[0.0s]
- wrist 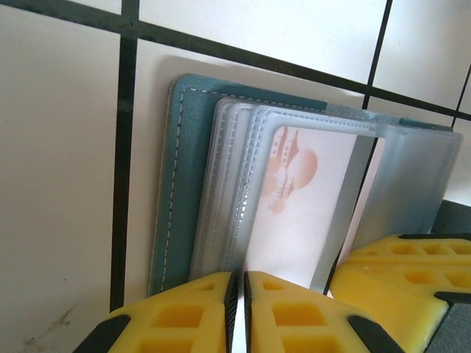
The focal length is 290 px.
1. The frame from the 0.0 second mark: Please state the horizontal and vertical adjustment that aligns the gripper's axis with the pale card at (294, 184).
0.7 in to the right / 1.2 in up
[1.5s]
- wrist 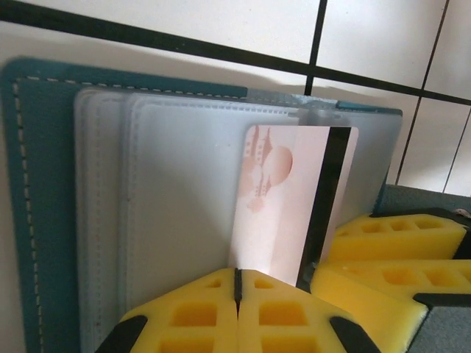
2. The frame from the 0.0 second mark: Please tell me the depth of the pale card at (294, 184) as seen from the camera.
approximately 3.6 in
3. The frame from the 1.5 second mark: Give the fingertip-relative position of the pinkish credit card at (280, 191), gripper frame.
0.5 in to the right / 1.1 in up / 0.5 in forward
